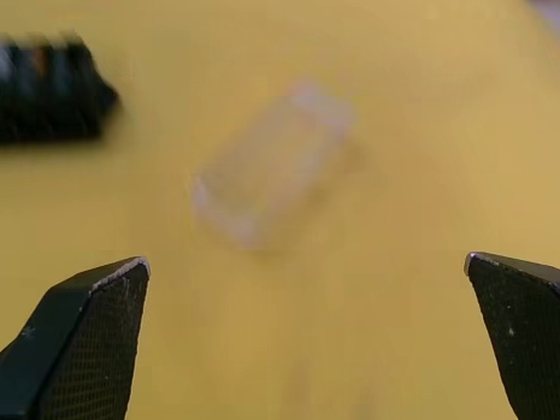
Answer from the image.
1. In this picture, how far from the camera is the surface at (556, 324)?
From where the picture was taken, the surface at (556, 324) is about 7.2 cm away.
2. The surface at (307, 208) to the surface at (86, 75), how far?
The direct distance between the surface at (307, 208) and the surface at (86, 75) works out to 12.0 cm.
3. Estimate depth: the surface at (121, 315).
From where the picture was taken, the surface at (121, 315) is about 8.4 cm away.
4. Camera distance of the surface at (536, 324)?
Judging by eye, the surface at (536, 324) is 7.8 cm from the camera.
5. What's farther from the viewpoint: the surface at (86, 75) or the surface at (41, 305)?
Of the surface at (86, 75) and the surface at (41, 305), the more remote from the camera is the surface at (86, 75).
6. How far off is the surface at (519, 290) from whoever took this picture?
In this image, the depth of the surface at (519, 290) is roughly 8.3 cm.
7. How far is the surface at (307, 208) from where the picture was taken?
The camera sees the surface at (307, 208) at a depth of 22.1 cm.
